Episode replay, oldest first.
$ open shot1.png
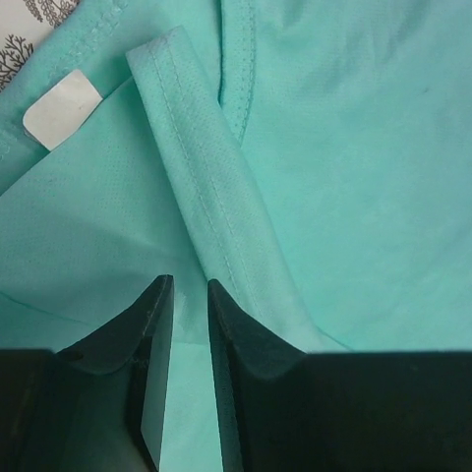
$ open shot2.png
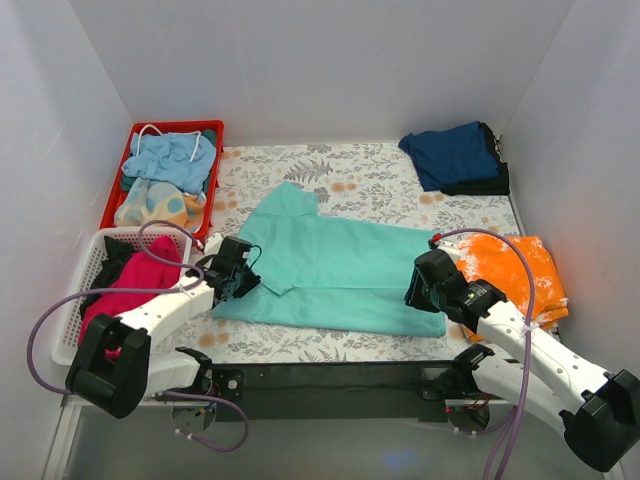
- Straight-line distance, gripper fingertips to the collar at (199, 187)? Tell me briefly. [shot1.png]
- 3.8 cm from the fingertips.
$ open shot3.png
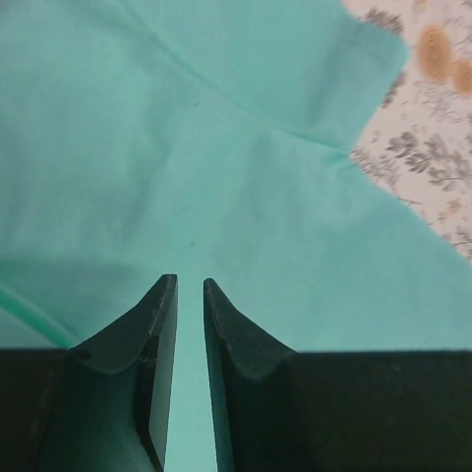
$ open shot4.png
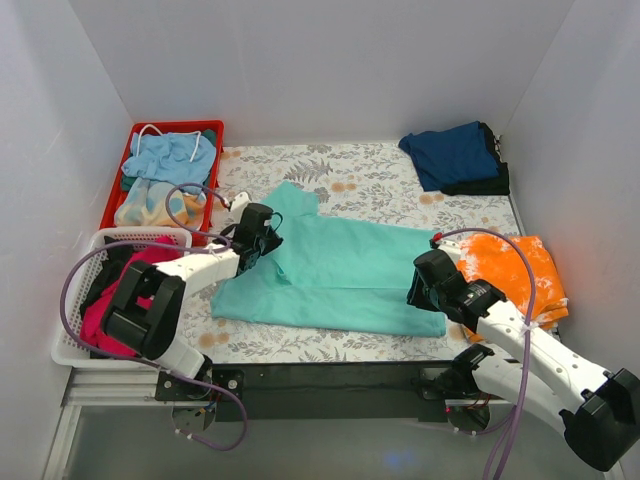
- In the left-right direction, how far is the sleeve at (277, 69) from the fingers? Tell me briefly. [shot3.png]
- My estimate is 5.1 cm right.
